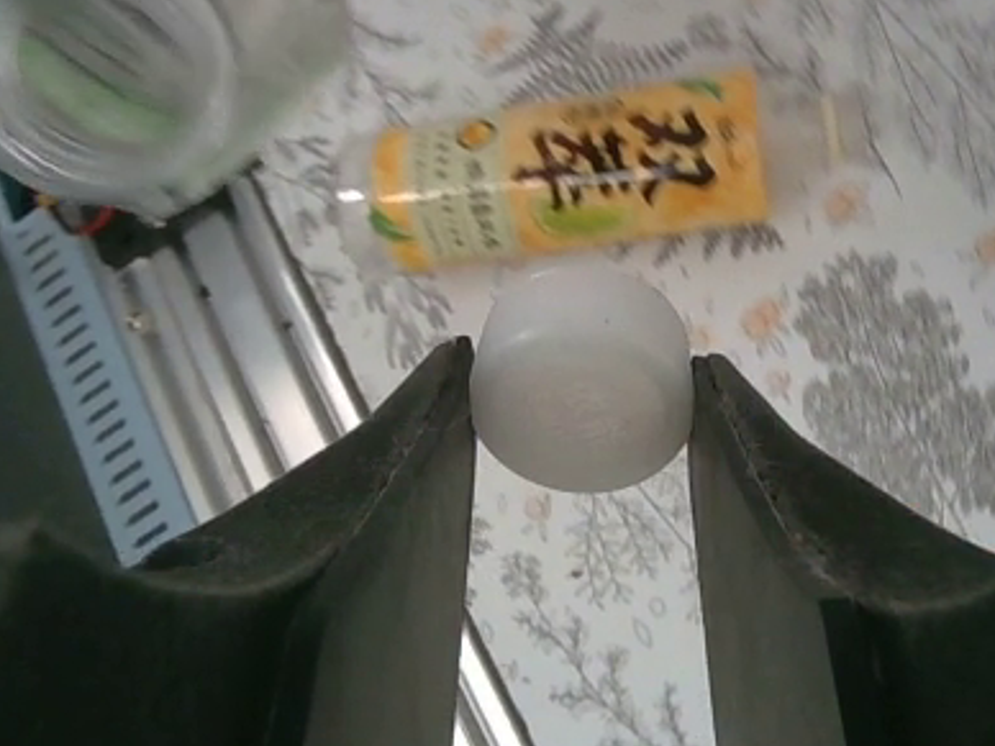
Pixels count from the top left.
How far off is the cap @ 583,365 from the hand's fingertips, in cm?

1.7 centimetres

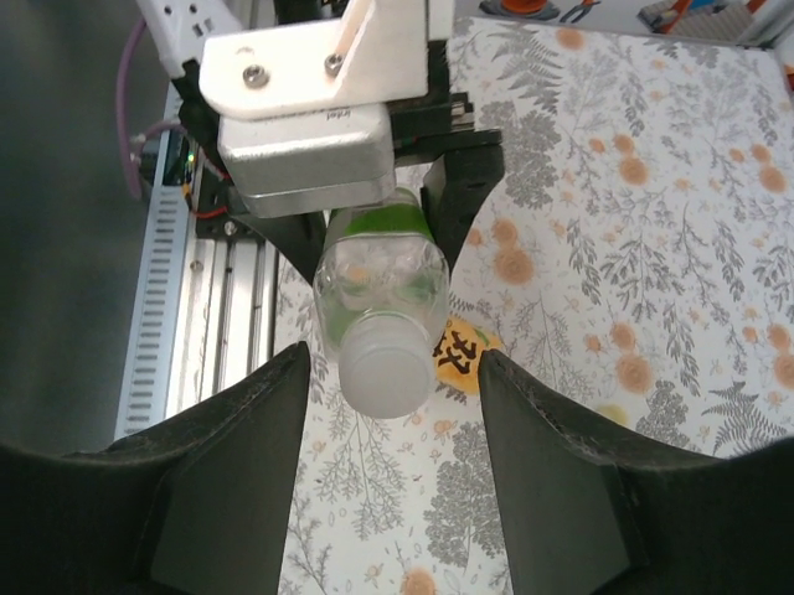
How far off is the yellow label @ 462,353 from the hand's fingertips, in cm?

29.7 centimetres

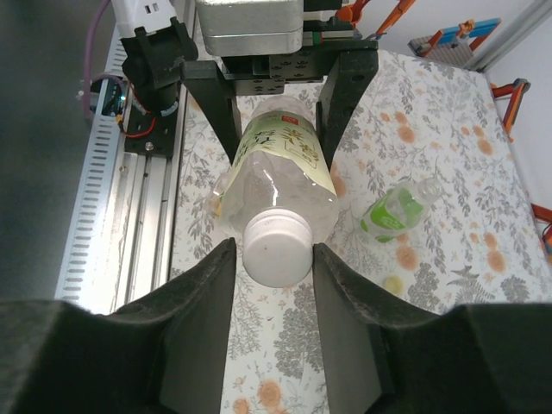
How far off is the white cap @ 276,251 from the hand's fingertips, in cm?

0.7 centimetres

